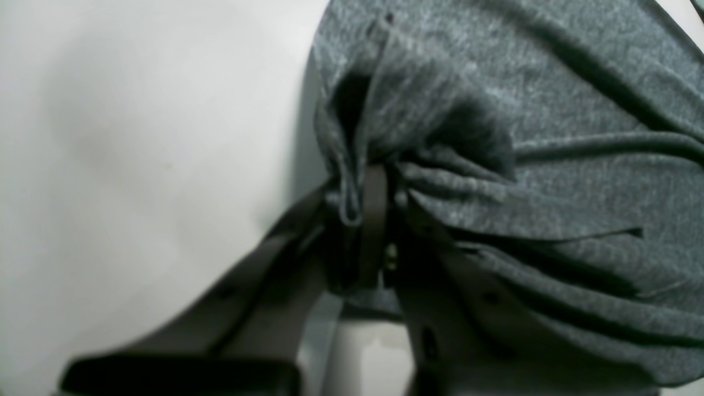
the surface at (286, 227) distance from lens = 0.08 metres
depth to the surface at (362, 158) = 0.11 metres
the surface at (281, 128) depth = 0.15 metres
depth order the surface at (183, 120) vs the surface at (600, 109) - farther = the surface at (600, 109)
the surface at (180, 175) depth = 0.14 metres
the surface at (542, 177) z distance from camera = 0.17 metres
